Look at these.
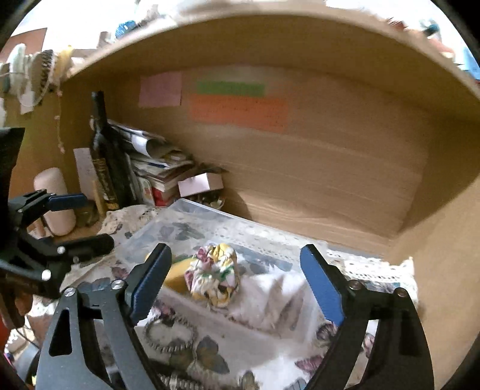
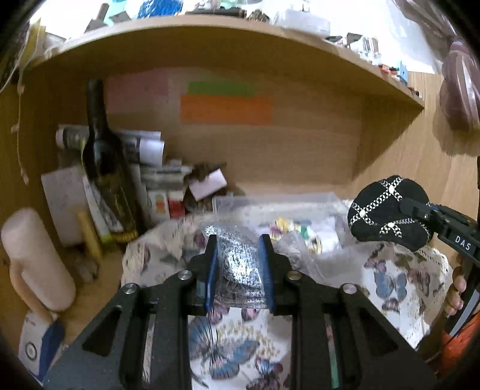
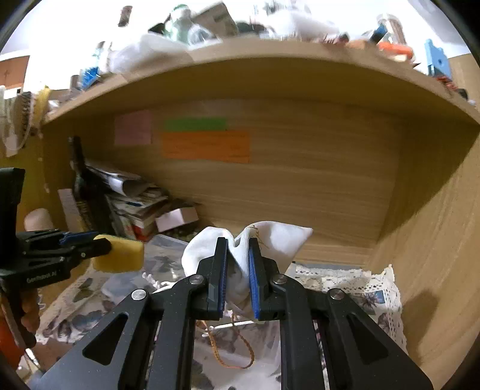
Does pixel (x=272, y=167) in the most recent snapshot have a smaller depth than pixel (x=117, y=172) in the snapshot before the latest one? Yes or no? no
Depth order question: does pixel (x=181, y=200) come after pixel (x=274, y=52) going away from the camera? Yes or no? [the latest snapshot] yes
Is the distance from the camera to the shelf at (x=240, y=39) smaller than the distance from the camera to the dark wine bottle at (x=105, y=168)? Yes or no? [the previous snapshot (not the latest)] yes
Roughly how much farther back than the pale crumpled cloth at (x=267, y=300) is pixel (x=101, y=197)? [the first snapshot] 17.2 centimetres
